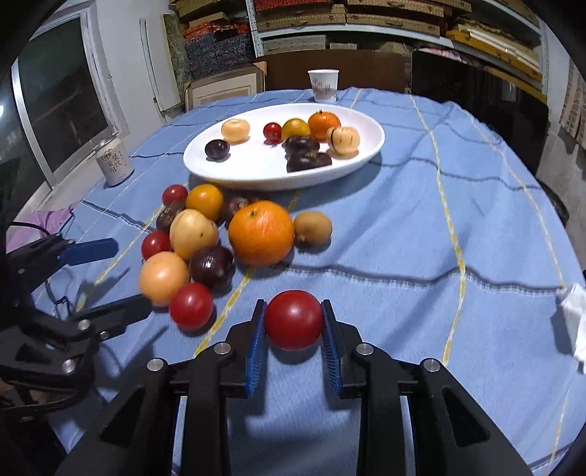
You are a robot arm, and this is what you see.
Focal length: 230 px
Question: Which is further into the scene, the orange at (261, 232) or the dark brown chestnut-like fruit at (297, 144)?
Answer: dark brown chestnut-like fruit

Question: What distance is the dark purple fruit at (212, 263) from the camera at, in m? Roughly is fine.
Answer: 0.14

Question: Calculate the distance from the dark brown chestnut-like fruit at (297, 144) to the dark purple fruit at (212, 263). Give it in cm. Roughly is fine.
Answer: 16

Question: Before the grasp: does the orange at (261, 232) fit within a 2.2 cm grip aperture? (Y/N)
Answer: N

